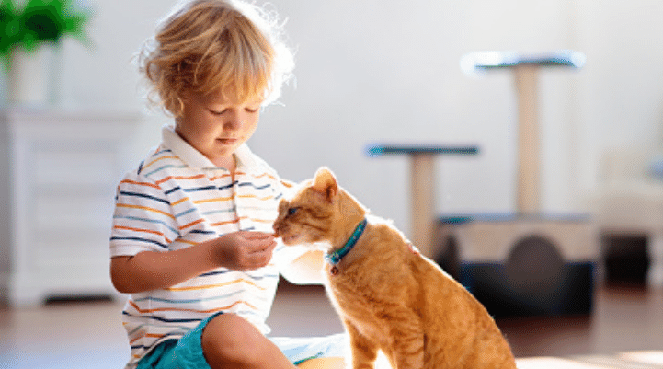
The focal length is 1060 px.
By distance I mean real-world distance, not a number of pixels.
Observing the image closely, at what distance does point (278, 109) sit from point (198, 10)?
3.43m

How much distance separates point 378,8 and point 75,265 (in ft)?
6.70

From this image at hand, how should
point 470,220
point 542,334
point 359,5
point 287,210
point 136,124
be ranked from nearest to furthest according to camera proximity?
point 287,210 → point 542,334 → point 470,220 → point 136,124 → point 359,5

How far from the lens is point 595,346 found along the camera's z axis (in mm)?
2802

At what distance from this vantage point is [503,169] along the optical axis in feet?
18.3

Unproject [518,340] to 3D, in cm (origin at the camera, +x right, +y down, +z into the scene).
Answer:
(52, 44, 296)

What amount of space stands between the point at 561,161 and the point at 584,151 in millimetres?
133

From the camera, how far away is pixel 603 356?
8.53 ft

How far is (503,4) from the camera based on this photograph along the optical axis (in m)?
5.57

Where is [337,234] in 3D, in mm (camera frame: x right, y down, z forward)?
(9, 80, 1697)

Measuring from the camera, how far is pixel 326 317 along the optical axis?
370cm

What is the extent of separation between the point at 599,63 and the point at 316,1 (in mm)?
1547

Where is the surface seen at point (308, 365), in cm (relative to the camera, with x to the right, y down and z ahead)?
(-4, 33, 191)

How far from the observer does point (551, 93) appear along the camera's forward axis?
18.5 ft

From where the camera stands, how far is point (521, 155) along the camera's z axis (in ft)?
12.9

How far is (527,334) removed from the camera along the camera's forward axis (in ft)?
10.2

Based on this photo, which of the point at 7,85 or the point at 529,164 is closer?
the point at 529,164

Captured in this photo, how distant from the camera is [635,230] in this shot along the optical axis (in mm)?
5175

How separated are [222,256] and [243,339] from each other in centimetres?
14

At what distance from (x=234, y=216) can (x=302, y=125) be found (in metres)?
3.48

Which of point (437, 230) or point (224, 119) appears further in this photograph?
point (437, 230)

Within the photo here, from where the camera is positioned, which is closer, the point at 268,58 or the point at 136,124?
the point at 268,58

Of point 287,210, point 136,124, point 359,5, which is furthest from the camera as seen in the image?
point 359,5
